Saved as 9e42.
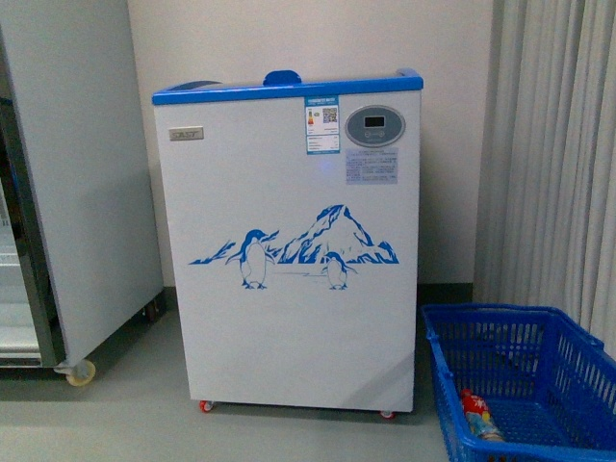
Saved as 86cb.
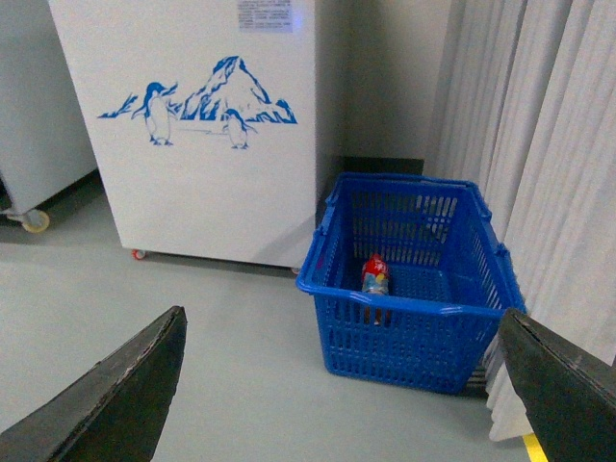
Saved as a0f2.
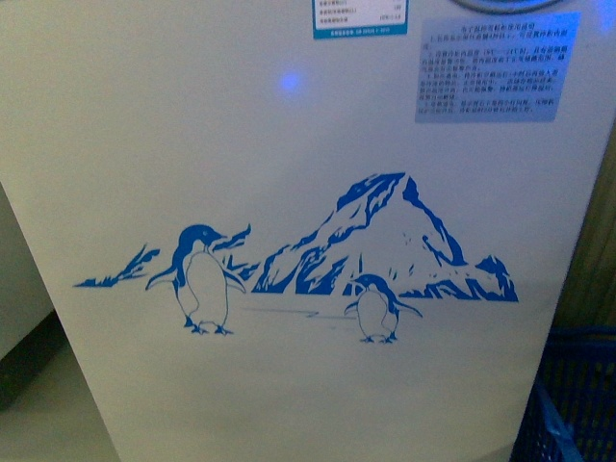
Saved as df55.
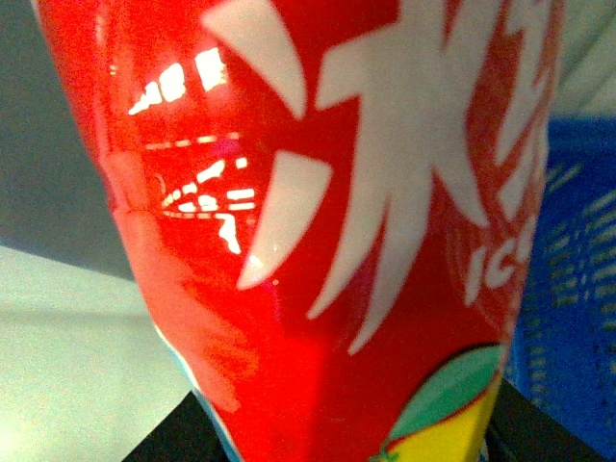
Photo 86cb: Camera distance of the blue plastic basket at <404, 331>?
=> Estimated at 625 mm.
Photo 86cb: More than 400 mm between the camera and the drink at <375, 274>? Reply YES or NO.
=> YES
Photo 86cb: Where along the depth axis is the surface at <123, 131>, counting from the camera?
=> Maybe 823 mm.
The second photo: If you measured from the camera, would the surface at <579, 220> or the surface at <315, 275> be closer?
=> That would be the surface at <579, 220>.
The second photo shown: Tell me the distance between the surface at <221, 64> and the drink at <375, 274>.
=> Just about 538 mm.
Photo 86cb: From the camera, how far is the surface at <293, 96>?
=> It's 726 mm away.
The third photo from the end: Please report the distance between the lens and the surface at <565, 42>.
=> Depth: 466 mm.
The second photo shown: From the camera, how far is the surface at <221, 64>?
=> The camera is 713 mm from the surface at <221, 64>.
